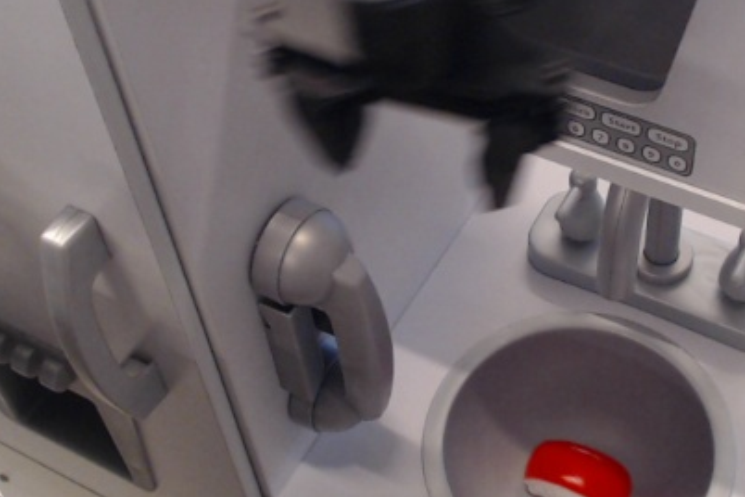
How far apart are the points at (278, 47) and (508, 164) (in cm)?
8.3
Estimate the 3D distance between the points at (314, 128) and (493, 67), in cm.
7.5
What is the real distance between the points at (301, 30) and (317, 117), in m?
0.035
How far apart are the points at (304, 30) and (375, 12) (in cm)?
3.9
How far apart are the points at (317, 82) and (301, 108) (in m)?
0.014
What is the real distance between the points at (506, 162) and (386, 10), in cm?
7.2
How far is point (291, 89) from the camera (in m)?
0.361
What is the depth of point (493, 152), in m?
0.361
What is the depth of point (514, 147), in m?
0.355
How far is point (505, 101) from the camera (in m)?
0.349
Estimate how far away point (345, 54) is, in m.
0.343
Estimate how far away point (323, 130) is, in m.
0.378
